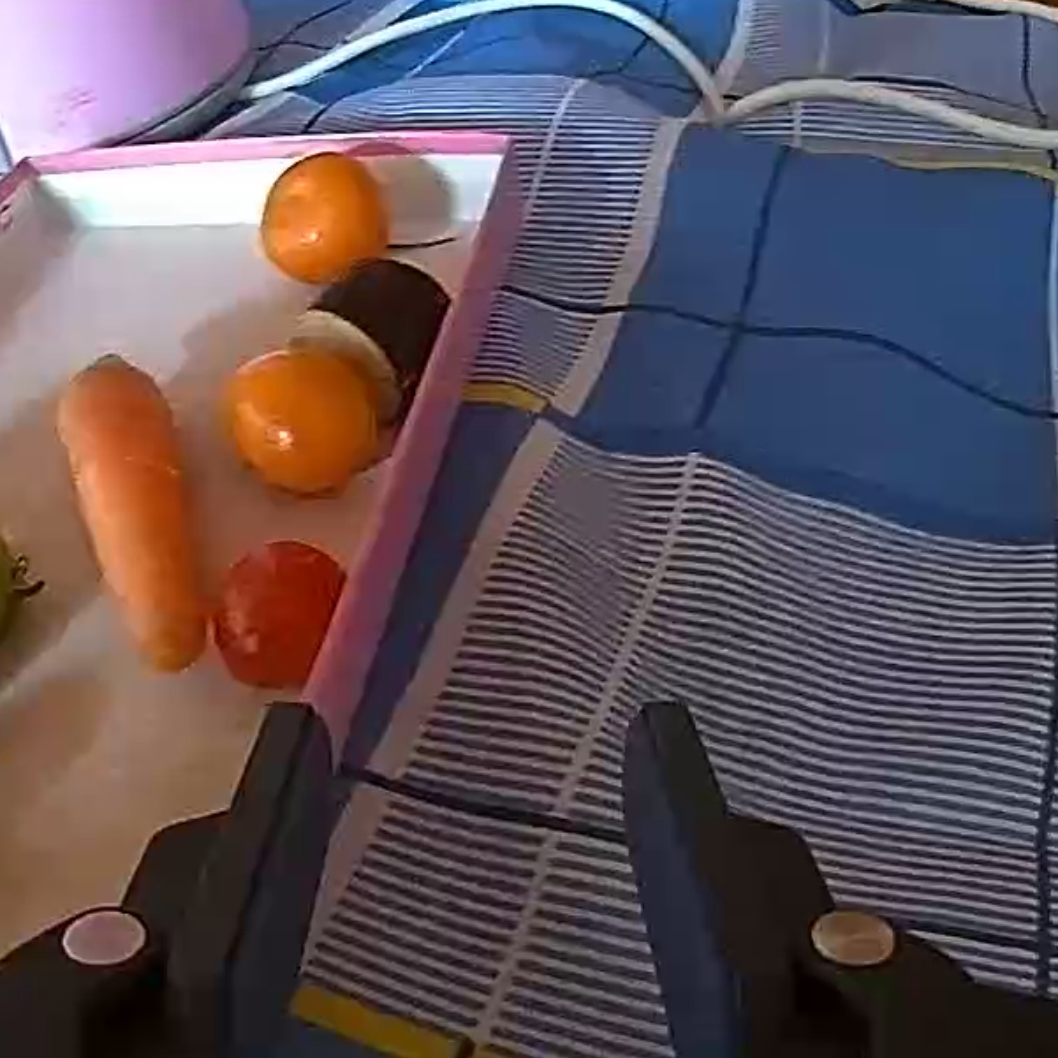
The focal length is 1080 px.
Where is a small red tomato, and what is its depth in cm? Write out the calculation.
Pixel: (279, 599)
Edge pixels: (244, 683), (300, 542)
Apparent size = sqrt((300 - 244)^2 + (683 - 542)^2) = 152 px
True size: about 3.1 cm
Distance from the camera = focal length * true size / apparent size = 1080 * 3.1 / 152 = 22.0 cm
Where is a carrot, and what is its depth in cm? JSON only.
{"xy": [111, 416], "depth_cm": 25.2}
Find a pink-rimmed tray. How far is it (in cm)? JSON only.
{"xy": [73, 750], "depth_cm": 21.3}
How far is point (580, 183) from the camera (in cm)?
33.9
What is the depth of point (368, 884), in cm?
18.8
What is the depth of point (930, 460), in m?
0.253
